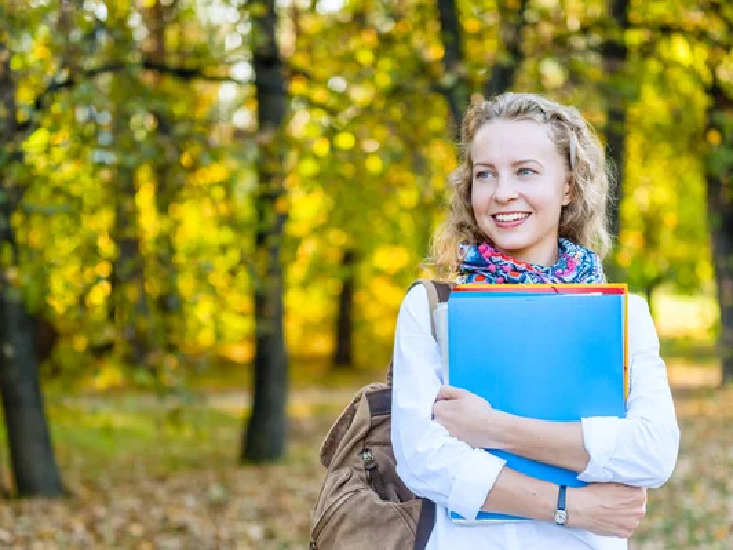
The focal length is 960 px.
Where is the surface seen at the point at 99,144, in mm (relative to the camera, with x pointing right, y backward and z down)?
(-1622, -5814, -796)

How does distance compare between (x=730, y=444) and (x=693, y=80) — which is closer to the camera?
(x=693, y=80)

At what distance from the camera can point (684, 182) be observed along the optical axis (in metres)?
15.0

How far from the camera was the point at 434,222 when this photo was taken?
8570 millimetres

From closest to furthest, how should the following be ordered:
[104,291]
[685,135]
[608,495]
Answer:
[608,495]
[104,291]
[685,135]

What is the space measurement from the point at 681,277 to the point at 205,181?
5171mm

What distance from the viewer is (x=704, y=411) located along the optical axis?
13885mm

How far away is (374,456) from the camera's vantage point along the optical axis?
2.28 m

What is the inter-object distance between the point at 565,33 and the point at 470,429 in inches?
243

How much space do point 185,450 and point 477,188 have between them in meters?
10.2

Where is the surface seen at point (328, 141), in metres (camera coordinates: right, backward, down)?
(-0.27, -6.83, -0.95)

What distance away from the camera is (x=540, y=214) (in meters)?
2.22

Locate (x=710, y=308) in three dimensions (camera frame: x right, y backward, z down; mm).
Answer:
(7901, -22124, 760)

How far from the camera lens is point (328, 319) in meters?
24.2

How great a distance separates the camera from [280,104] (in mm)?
9171

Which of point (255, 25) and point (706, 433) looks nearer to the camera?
point (255, 25)

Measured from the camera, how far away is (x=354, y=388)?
19686 mm

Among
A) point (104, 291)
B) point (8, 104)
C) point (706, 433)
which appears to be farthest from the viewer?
point (706, 433)

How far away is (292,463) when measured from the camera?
33.2 ft

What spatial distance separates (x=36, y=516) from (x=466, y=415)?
6213mm

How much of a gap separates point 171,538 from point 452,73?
3929 millimetres

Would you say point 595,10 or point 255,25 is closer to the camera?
point 255,25

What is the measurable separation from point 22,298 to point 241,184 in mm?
1929
